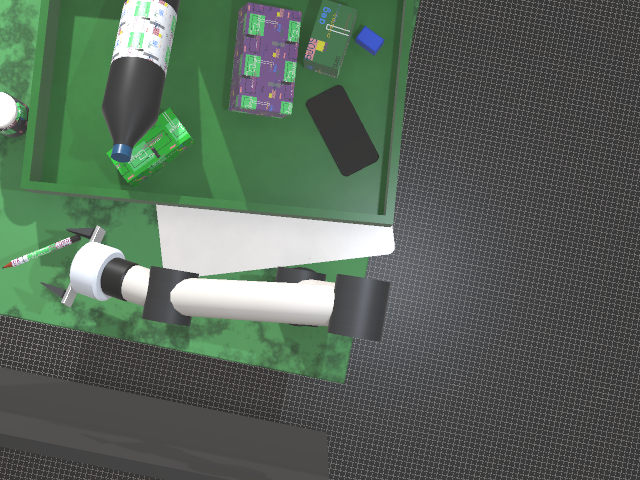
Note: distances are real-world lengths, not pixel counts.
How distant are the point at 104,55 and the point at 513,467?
136.3 centimetres

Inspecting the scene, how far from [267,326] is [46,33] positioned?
597 mm

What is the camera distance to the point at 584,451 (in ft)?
8.51

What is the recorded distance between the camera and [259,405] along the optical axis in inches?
102.32

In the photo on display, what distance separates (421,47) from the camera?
8.661 feet

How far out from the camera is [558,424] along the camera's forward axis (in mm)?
2597

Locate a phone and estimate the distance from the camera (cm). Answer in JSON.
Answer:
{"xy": [342, 130], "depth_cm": 186.5}

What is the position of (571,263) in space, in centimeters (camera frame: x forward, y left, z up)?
(261.5, -58.6, -5.5)

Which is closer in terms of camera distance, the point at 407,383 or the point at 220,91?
the point at 220,91

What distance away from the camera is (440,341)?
260.6 cm

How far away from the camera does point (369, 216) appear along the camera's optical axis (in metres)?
1.79

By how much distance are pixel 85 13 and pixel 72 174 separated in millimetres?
272

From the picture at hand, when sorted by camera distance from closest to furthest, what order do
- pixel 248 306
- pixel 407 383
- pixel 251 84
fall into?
pixel 248 306
pixel 251 84
pixel 407 383

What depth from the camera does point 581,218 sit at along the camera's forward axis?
2.62 metres

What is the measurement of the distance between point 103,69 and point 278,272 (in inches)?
19.64

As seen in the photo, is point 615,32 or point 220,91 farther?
point 615,32

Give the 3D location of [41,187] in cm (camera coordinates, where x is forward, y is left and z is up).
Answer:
(179.7, 44.6, 8.4)

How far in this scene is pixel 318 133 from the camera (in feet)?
6.15
